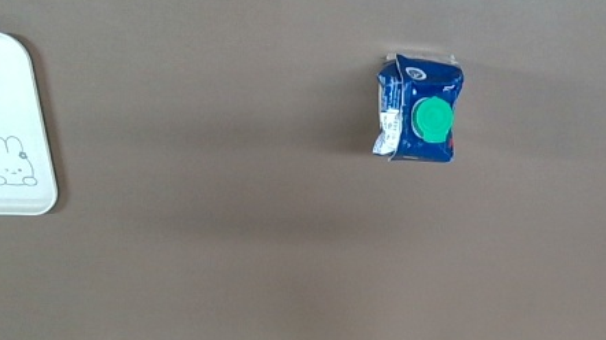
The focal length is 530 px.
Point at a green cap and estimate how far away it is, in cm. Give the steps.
Position in the image: (433, 113)
Endpoints: (432, 98), (432, 141)
Size in pixels = 141 - 98 = 43 px
Real size: about 3.3 cm
Depth = focal length * real size / size in pixels = 530 * 3.3 / 43 = 40.7 cm
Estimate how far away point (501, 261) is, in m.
0.668
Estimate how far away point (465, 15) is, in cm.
57.4
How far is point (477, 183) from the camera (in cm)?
63.6
